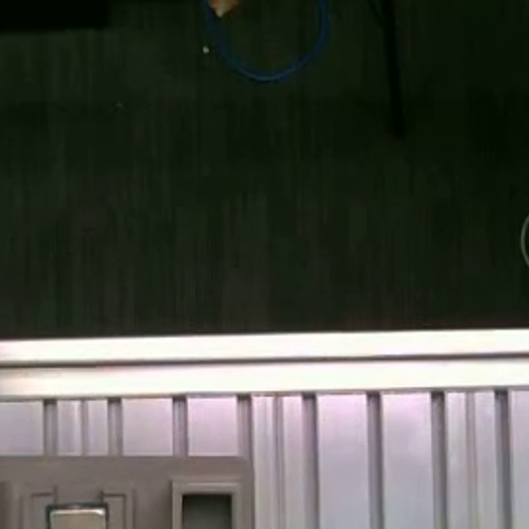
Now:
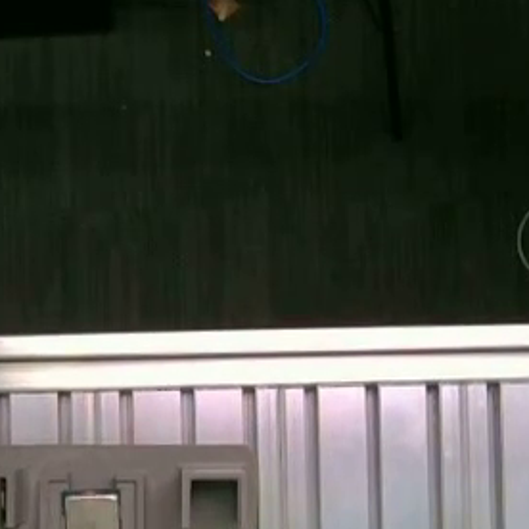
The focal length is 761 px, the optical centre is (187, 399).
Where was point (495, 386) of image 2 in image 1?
[503, 393]
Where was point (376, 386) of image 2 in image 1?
[378, 393]
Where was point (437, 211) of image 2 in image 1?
[440, 211]
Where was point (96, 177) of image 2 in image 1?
[92, 175]
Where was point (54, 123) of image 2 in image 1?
[49, 121]
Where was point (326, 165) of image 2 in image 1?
[326, 164]
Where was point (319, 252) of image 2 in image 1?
[318, 252]
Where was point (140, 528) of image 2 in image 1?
out of view
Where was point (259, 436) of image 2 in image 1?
[255, 446]
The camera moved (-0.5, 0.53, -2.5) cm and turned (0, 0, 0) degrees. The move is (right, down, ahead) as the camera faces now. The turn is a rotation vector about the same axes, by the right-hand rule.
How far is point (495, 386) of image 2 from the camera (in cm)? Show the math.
In image 1: (503, 393)
Lens distortion: small
With the camera's turn undone = (503, 393) rotated by (0, 0, 0) degrees = (503, 393)
Shift in x = 503 - 495 = 8 px, too small to triangulate
Depth ≈ 49.5 cm
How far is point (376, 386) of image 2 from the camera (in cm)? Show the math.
In image 1: (378, 393)
Lens distortion: small
With the camera's turn undone = (378, 393) rotated by (0, 0, 0) degrees = (378, 393)
Shift in y = 393 - 386 = 7 px, too small to triangulate
Depth ≈ 49.4 cm
